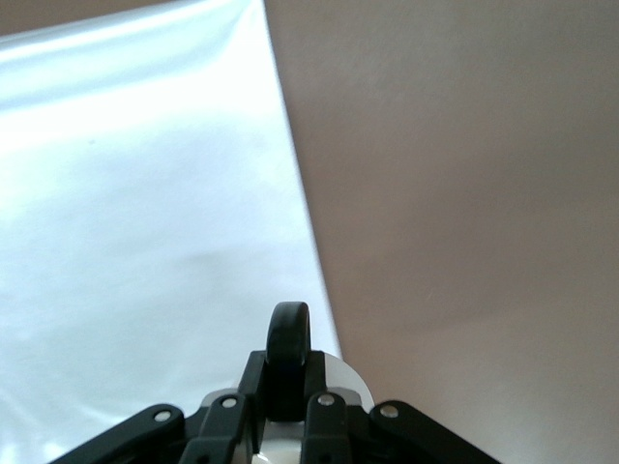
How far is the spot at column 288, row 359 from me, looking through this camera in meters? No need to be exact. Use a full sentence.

The spot at column 288, row 359 lies at roughly 0.14 meters from the camera.

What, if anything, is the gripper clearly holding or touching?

Nothing that can be clearly seen.

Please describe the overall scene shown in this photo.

A black mechanical gripper with visible screws extends into view from the bottom edge. Behind it, a pale, shiny sheet of material covers the left side of a plain brown surface. The sheet shows soft creases and bright reflections.

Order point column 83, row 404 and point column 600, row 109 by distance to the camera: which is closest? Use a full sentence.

Out of point column 83, row 404 and point column 600, row 109, closest to the camera is point column 600, row 109.

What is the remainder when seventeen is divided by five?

The remainder is two.

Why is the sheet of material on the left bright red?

It is not red; it is pale bluish white.

